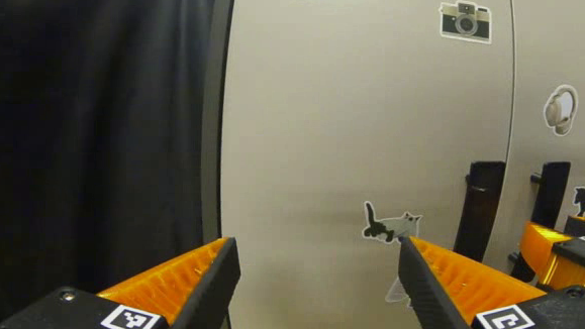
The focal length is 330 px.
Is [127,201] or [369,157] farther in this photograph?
[127,201]

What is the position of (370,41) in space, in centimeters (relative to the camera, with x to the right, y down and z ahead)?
(6.0, -10.6, 22.6)

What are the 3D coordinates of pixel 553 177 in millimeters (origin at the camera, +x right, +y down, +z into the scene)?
(195, 23, 188)

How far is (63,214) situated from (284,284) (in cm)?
52.4

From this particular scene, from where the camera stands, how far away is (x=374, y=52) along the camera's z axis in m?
0.228

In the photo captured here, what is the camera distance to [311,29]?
0.230 metres

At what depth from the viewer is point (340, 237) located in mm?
269

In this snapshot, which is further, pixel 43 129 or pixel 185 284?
pixel 43 129

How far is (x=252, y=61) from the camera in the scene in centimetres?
24.1

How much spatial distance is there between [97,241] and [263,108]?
625 millimetres

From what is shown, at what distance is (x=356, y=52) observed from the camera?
230 millimetres

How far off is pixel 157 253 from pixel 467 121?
0.759 meters

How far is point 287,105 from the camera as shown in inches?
9.71

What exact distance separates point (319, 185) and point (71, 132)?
0.541 meters

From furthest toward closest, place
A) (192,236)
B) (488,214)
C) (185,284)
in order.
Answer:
(192,236) → (488,214) → (185,284)

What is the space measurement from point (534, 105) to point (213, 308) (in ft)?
0.920

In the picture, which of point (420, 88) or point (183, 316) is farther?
point (420, 88)

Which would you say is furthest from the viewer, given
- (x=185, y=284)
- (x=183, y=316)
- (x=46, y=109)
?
(x=46, y=109)

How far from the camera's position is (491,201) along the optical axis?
210mm

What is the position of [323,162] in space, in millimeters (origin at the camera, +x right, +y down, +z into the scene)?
(24, -1, 254)

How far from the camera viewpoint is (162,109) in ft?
2.267

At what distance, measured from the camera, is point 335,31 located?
228 millimetres

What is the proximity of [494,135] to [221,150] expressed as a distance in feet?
0.740
